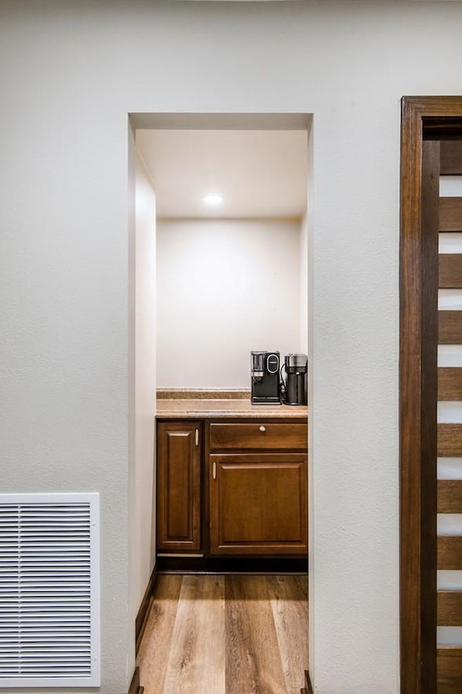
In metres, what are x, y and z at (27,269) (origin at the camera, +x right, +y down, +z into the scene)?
(-0.76, -0.29, 1.91)

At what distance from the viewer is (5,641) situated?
1876 millimetres

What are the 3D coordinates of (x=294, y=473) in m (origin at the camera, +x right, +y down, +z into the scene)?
(0.40, 0.79, 3.19)

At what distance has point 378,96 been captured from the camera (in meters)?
1.88

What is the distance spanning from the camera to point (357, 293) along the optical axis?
74.7 inches

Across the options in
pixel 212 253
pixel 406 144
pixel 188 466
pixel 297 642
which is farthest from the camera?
pixel 212 253

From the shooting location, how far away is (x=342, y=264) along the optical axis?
6.21 feet

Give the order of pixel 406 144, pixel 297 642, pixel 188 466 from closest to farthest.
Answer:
pixel 406 144, pixel 297 642, pixel 188 466

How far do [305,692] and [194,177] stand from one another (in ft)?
8.64

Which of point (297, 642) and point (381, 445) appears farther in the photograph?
point (297, 642)

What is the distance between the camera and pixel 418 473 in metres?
1.87

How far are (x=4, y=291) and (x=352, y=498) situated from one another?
4.95 ft

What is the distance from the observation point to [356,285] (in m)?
1.90

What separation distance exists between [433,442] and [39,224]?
5.58 feet

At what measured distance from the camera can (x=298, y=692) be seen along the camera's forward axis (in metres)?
2.04

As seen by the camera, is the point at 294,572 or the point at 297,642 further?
the point at 294,572

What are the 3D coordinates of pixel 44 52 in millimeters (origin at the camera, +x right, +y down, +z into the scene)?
(-682, -1077, 1890)

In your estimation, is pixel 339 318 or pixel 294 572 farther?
pixel 294 572

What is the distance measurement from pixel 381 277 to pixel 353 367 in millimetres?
349

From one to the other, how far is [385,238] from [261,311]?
2210mm

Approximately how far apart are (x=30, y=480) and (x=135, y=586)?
0.75m

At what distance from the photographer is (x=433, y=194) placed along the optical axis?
1.96 meters

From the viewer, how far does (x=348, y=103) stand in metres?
1.88
